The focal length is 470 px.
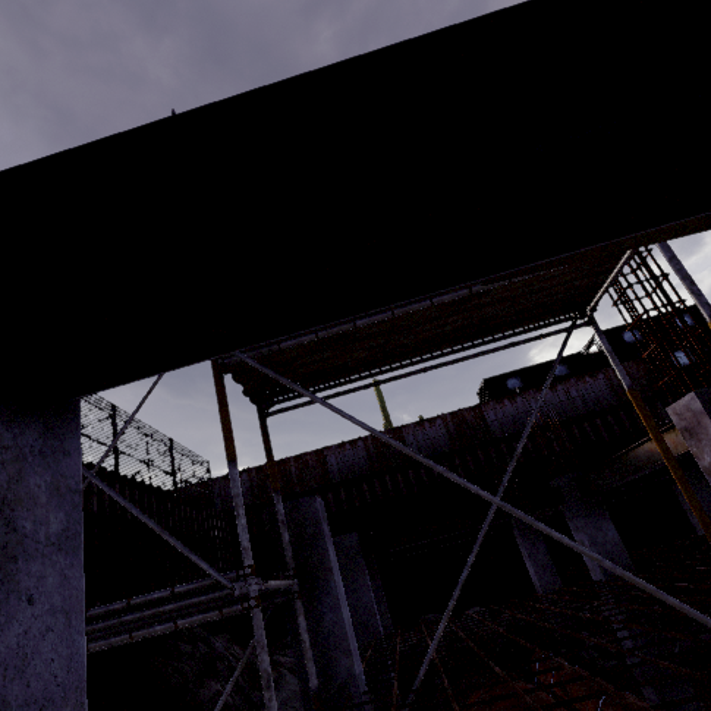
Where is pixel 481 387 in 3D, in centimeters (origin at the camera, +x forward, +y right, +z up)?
(3015, 779, -216)

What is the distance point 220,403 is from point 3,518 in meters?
3.15

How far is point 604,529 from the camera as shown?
9.52 m

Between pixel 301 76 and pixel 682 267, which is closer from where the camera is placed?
pixel 301 76

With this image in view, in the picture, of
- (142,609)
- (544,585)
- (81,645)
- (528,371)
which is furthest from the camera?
(528,371)

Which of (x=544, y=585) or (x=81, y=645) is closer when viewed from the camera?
(x=81, y=645)

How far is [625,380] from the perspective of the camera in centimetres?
531

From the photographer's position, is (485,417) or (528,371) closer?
(485,417)

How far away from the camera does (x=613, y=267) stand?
16.2 feet

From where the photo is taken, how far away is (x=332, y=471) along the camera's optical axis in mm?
22566

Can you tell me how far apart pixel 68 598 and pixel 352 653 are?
14.9ft

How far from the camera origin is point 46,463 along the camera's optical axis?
102cm

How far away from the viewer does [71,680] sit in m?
0.89

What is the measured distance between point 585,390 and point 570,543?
22.1 m

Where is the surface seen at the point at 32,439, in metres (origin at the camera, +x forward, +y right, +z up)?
(1.00, -0.73, -0.19)

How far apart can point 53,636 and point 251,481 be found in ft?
75.5

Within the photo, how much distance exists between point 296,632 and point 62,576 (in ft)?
14.8

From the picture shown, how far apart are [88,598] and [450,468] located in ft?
46.6

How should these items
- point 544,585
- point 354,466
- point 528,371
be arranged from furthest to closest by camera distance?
point 528,371 → point 354,466 → point 544,585

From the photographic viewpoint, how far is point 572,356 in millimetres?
29320

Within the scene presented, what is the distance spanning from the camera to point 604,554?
9.32 m

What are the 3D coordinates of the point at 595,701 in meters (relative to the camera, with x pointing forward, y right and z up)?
(7.98, 4.05, -5.90)

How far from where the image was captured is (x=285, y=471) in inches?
895
